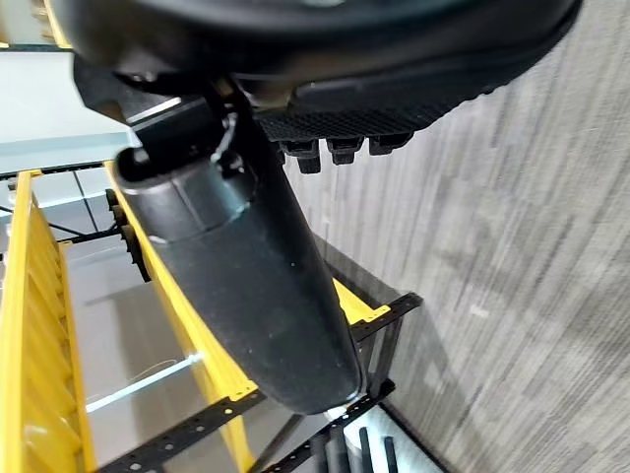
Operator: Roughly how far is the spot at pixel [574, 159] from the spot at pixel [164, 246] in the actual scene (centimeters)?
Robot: It's about 71.6 centimeters.
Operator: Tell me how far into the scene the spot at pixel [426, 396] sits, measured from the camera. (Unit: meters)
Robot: Around 1.003 meters.
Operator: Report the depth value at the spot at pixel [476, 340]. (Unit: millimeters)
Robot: Maybe 797 millimeters.
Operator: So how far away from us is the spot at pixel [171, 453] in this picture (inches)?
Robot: The camera is 21.4 inches from the spot at pixel [171, 453].
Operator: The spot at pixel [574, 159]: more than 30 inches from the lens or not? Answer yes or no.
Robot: no
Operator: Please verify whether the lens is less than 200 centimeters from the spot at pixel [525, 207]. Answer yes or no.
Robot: yes
